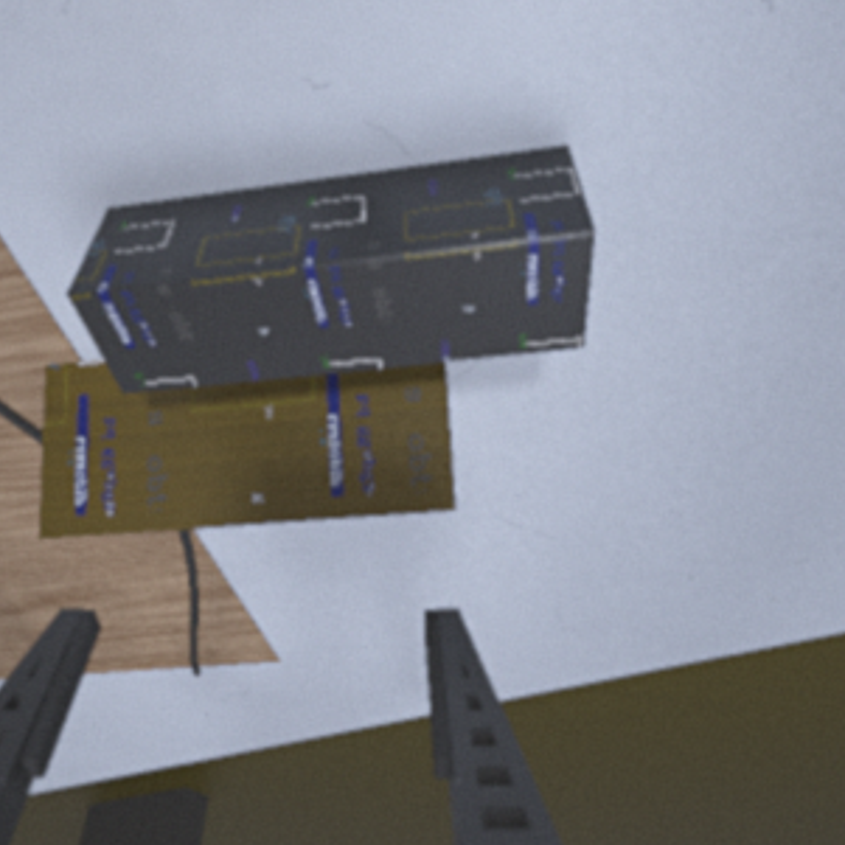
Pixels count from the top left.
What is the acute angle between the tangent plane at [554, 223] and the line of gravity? 2 degrees.
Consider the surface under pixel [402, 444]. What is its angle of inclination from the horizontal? 61 degrees.
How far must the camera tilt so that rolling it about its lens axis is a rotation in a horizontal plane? 46 degrees.
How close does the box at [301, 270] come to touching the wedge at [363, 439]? 2.0 centimetres.
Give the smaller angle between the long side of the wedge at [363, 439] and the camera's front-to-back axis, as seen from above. 86 degrees.
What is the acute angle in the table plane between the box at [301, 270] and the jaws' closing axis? 9 degrees.
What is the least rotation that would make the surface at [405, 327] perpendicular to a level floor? 90 degrees.
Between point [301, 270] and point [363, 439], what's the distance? 7.5 centimetres.
